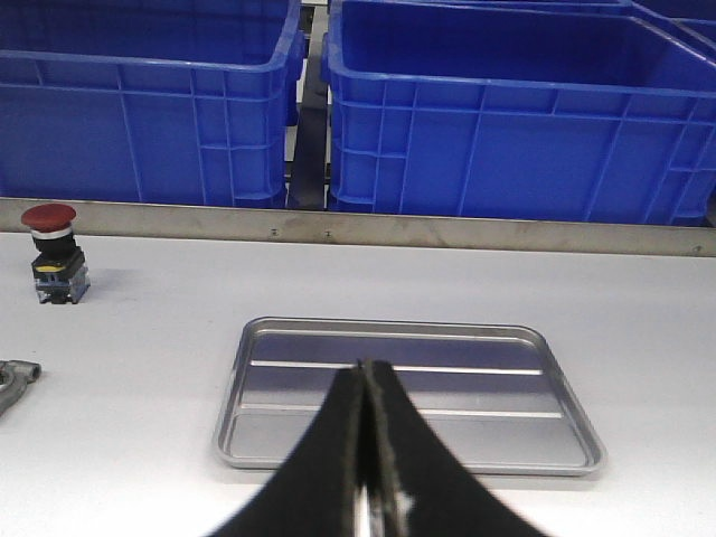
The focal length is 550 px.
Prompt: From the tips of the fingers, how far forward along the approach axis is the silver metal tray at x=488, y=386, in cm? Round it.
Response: Roughly 24 cm

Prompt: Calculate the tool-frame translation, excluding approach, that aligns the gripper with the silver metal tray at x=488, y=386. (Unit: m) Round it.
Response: Right by 0.09 m and down by 0.16 m

